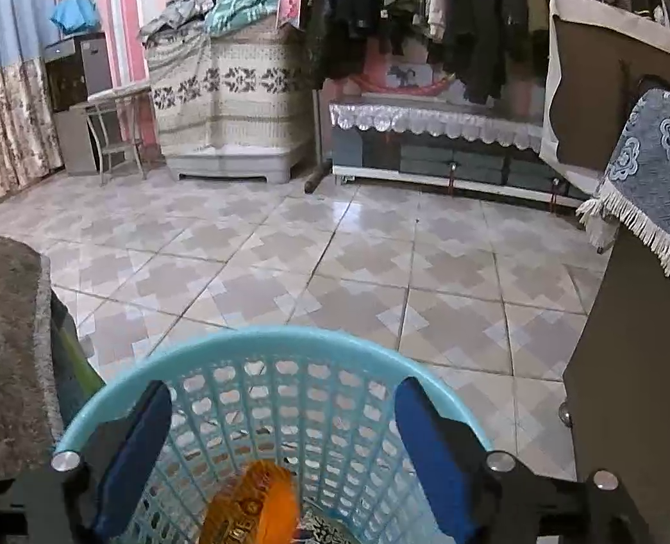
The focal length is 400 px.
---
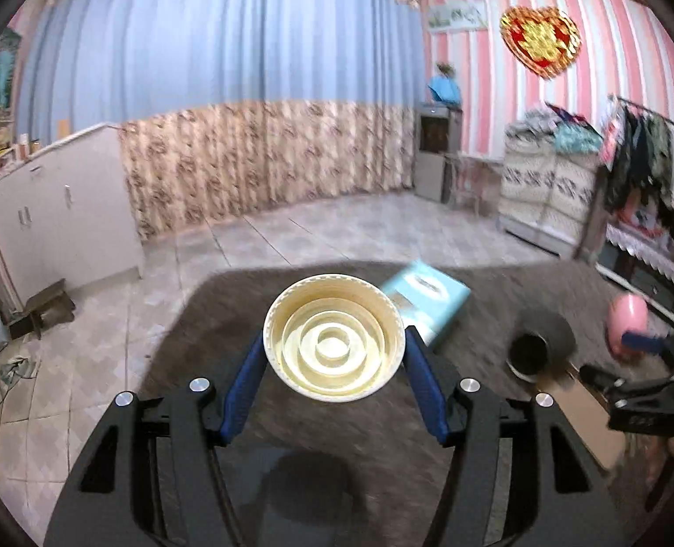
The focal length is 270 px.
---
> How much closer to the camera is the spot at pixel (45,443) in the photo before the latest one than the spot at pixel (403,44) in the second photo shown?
1.85 meters.
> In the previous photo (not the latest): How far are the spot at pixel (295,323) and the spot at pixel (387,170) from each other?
1.08 meters.
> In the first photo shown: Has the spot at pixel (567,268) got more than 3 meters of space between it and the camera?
No.
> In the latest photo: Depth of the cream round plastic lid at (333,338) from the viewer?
0.12 meters.
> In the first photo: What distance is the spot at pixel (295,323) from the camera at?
1.05 meters.
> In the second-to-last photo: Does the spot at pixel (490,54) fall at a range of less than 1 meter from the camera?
No.
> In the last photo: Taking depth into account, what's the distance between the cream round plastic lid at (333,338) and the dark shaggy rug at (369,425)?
0.13 meters.
